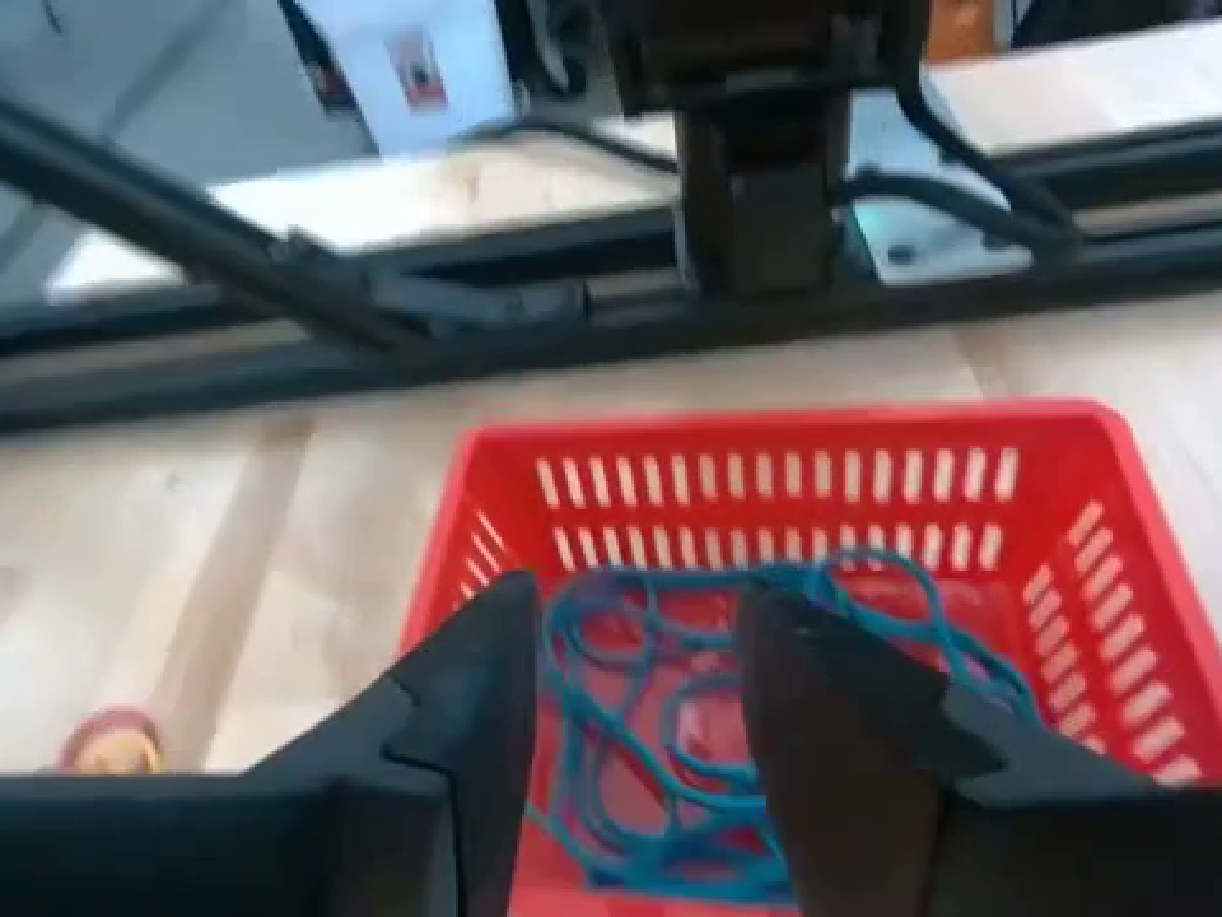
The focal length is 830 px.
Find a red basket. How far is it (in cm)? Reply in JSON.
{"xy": [996, 487], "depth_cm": 19.7}
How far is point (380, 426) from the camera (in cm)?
30.7
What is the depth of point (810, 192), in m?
0.251
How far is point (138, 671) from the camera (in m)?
0.254
